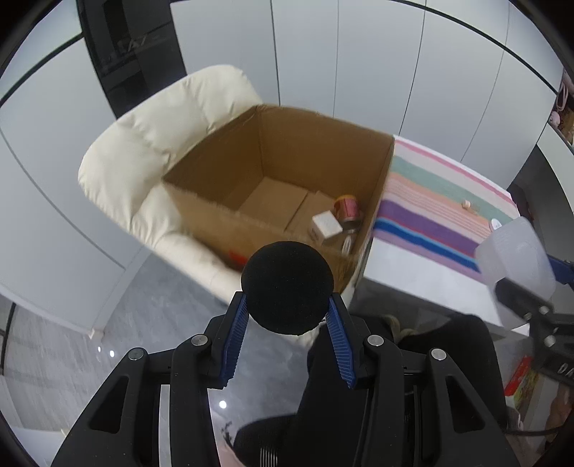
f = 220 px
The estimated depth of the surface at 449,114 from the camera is 0.857 m.
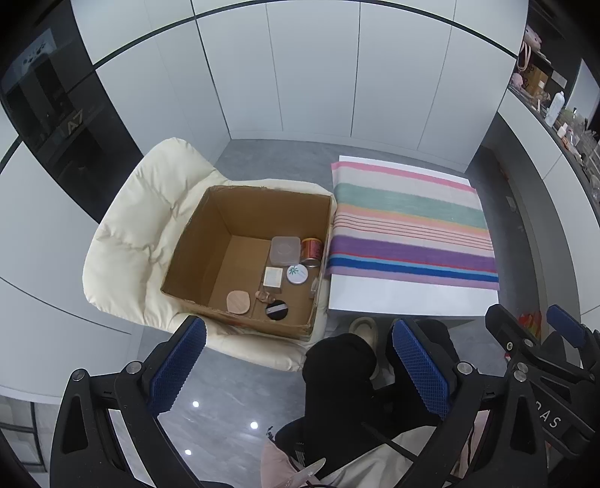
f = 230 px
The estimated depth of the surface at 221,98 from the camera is 1.234 m.
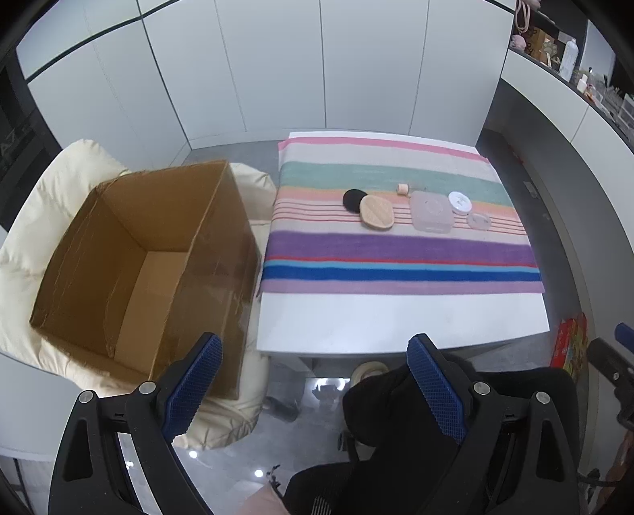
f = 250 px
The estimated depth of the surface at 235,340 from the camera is 0.328 m.
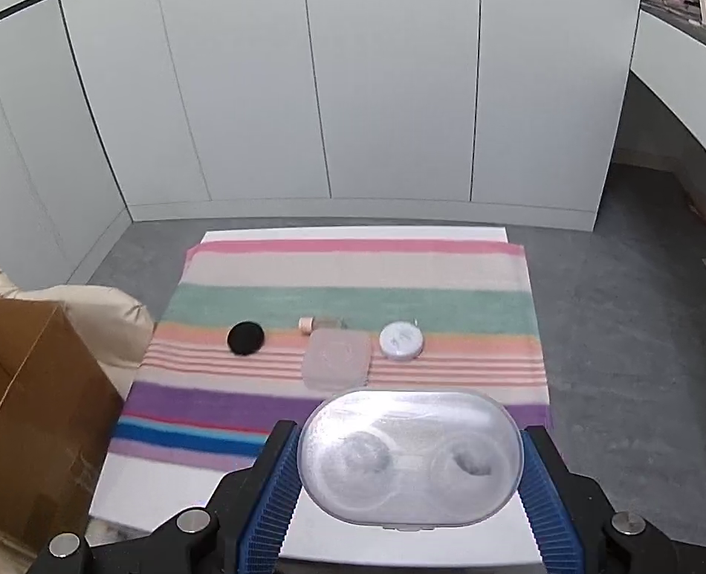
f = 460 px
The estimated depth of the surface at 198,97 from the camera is 1.351 m.
